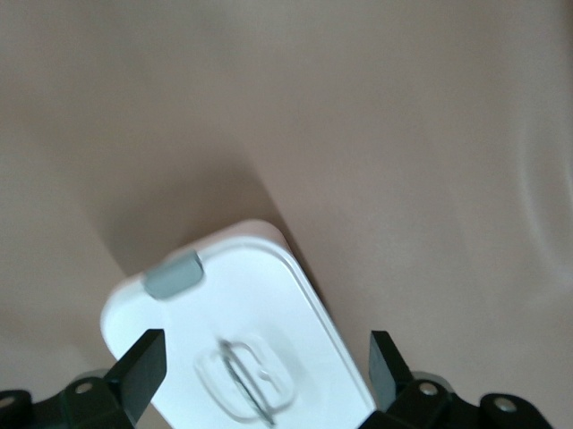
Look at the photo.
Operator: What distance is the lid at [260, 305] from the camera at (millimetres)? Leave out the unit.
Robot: 371
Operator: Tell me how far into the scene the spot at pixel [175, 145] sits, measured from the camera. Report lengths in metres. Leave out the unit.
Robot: 0.468
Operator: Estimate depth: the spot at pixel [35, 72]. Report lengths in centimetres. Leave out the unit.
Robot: 43.7
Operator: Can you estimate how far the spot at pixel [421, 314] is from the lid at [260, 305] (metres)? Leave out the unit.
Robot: 0.312
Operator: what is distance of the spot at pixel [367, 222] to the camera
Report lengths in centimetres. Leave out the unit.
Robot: 50.5
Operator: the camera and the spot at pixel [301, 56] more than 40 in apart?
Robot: No.
